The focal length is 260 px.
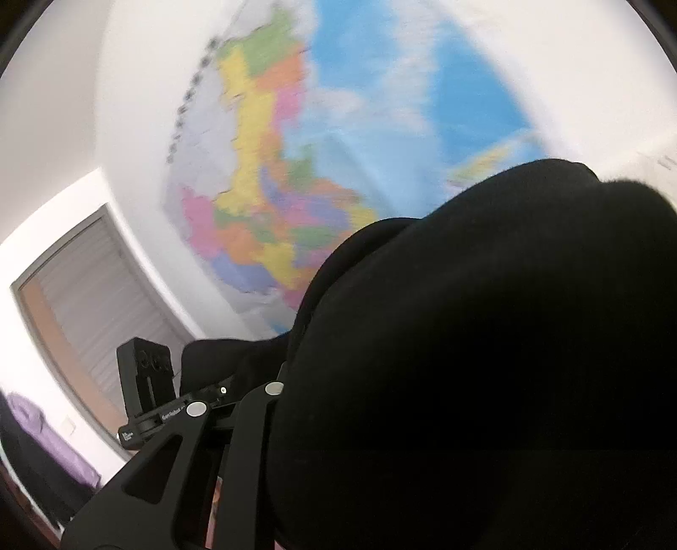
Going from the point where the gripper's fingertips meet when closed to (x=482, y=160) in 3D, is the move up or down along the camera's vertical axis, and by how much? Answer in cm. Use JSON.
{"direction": "up", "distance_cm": 16.9}

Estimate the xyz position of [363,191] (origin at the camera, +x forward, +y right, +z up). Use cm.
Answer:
(34.7, 3.4, 12.1)

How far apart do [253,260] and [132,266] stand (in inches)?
41.10

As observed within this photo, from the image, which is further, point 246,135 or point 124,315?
point 124,315

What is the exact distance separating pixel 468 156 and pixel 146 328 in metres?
1.474

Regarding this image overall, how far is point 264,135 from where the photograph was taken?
366 millimetres

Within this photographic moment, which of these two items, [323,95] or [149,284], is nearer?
[323,95]

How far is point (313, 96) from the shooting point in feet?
0.959

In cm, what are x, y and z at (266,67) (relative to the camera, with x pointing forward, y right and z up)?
(29.0, -11.0, 32.1)

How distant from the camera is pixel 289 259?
0.505m

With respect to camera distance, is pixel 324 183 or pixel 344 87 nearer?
pixel 344 87

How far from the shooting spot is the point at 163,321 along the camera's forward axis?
115.9 centimetres

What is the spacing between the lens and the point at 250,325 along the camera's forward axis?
748 mm

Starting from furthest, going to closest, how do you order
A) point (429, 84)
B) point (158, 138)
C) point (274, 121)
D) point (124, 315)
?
point (124, 315) → point (158, 138) → point (274, 121) → point (429, 84)

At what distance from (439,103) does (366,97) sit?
0.091 m

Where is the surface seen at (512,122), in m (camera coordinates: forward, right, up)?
(0.195, 0.185, 0.166)

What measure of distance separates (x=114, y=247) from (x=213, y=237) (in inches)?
38.28

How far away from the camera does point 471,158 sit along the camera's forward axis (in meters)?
0.246

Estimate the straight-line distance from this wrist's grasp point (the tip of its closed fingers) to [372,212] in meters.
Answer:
0.267

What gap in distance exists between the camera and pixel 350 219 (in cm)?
38.3

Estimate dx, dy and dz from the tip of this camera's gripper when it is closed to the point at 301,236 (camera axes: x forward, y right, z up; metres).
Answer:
(0.326, -0.066, 0.112)

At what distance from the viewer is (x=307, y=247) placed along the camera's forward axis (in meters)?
0.462

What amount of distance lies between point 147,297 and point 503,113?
1.534 metres

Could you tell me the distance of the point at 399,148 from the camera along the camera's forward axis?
28.5 cm

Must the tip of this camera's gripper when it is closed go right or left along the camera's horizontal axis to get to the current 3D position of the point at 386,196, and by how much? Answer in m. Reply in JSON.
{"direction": "right", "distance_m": 0.063}

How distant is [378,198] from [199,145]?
41.3cm

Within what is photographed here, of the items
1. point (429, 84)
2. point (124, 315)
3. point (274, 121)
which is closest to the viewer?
point (429, 84)
